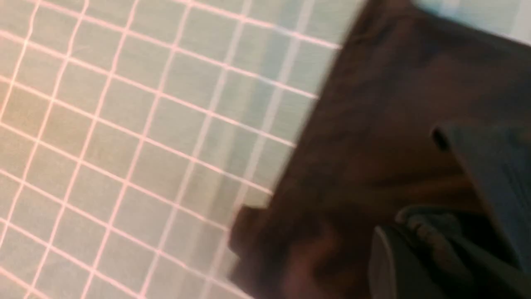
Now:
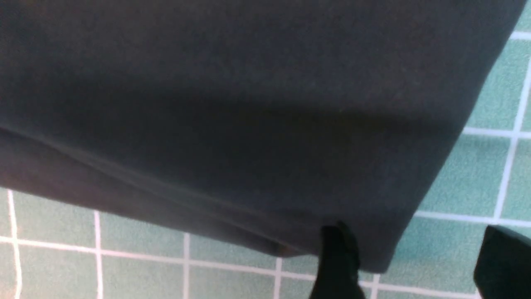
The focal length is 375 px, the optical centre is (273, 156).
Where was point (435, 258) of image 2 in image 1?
out of view
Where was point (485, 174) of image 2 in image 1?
out of view
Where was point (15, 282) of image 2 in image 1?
out of view
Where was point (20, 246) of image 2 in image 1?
out of view
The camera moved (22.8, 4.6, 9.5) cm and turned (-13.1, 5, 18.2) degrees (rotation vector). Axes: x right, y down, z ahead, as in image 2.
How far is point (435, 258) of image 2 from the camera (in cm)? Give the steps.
Same point in image 1: out of view, so can't triangulate
Depth: about 17.7 cm
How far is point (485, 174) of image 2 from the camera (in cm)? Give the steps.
Same point in image 1: out of view, so can't triangulate
Depth: about 16.5 cm
